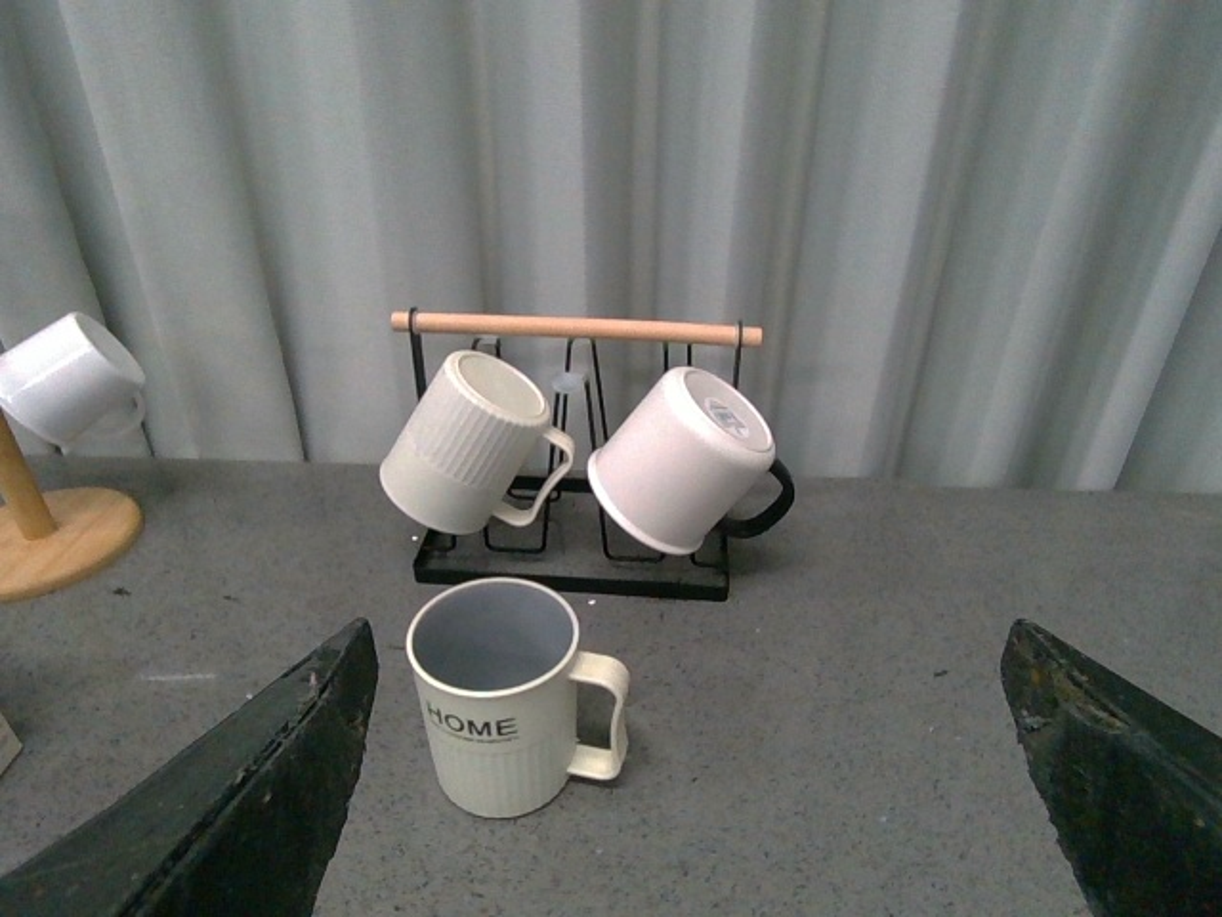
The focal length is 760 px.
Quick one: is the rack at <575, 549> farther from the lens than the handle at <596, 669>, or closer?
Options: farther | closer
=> farther
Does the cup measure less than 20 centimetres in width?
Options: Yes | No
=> Yes
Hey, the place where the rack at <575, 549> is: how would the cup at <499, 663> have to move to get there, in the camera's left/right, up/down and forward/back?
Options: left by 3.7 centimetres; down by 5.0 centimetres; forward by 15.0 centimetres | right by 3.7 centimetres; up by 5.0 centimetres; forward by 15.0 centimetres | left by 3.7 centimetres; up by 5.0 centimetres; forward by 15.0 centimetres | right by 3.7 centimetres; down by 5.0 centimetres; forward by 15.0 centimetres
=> right by 3.7 centimetres; up by 5.0 centimetres; forward by 15.0 centimetres
